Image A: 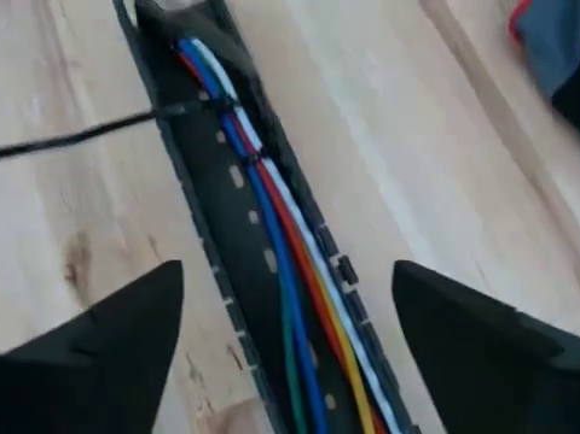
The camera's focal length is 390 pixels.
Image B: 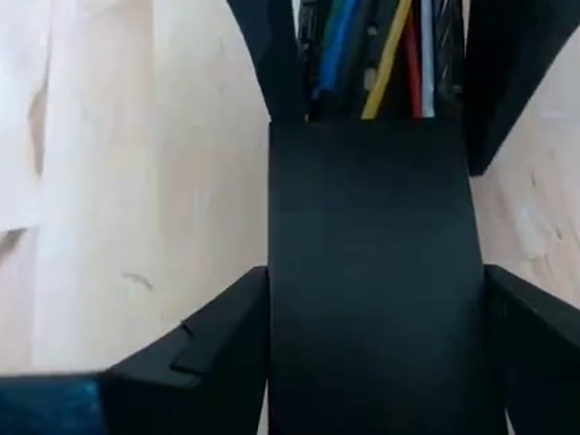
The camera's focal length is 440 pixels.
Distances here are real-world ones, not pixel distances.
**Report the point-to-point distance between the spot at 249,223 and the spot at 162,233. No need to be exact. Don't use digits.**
Three centimetres.

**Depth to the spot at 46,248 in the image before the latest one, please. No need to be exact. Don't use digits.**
Twenty centimetres.

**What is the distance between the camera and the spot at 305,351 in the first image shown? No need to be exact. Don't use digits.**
Nineteen centimetres.

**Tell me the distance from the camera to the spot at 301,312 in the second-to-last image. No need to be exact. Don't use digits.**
Twenty centimetres.

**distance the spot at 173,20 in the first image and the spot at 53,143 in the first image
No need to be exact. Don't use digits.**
Ten centimetres.

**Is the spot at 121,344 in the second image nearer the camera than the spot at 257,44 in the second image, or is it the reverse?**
The spot at 257,44 in the second image.

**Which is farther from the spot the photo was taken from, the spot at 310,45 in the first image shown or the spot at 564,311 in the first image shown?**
The spot at 310,45 in the first image shown.

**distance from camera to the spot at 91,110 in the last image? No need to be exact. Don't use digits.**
Seventeen centimetres.

